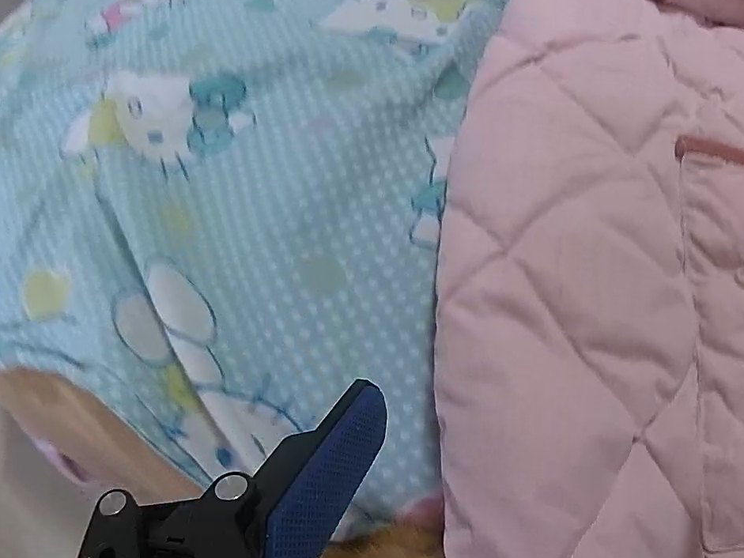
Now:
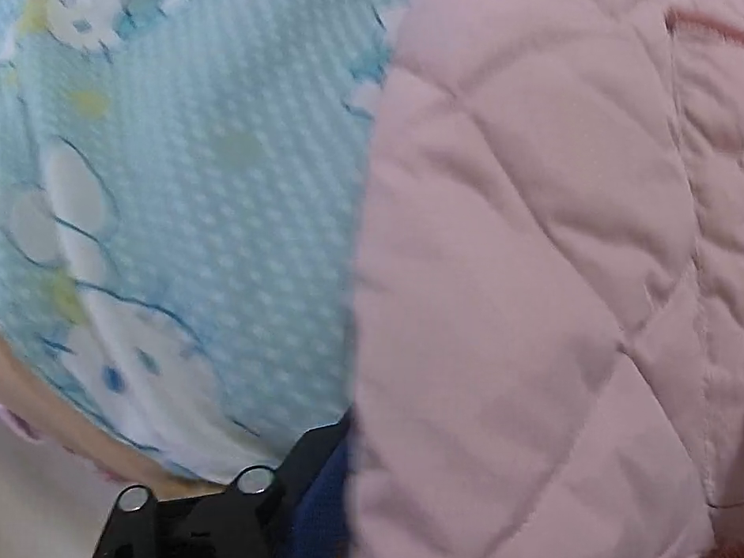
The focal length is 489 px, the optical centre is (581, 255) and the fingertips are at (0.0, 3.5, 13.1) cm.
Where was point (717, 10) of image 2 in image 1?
[721, 130]
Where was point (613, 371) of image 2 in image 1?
[628, 457]
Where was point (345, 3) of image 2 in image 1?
[399, 135]
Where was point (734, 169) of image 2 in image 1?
[731, 284]
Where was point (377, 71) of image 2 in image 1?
[435, 206]
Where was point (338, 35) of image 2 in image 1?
[397, 168]
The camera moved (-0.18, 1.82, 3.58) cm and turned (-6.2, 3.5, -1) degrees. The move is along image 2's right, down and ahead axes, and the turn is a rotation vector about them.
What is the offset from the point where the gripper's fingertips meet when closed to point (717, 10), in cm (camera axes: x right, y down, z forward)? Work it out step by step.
Match in image 1: (721, 130)
Lens distortion: too large to triangulate
Depth by eye ~ 17.2 cm
Right of the camera ~ 5.4 cm
Down from the camera ~ -9.8 cm
From the fingertips = (right, down, depth) - fingertips = (5.4, -9.8, 17.2) - (0.0, 3.5, 13.1) = (5.4, -13.3, 4.1) cm
Between the fingers? no
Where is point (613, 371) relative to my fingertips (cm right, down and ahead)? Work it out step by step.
Match in image 1: (628, 457)
Lens distortion: too large to triangulate
Depth by eye ~ 9.4 cm
Right of the camera = (x - centre x) * depth / focal length = (613 - 581) * 9.4 / 489 = 0.6 cm
Down from the camera = (y - centre y) * depth / focal length = (371 - 255) * 9.4 / 489 = 2.2 cm
From the fingertips = (right, down, depth) - fingertips = (0.6, 2.2, 9.4) - (0.0, 3.5, 13.1) = (0.6, -1.3, -3.7) cm
Between the fingers? no
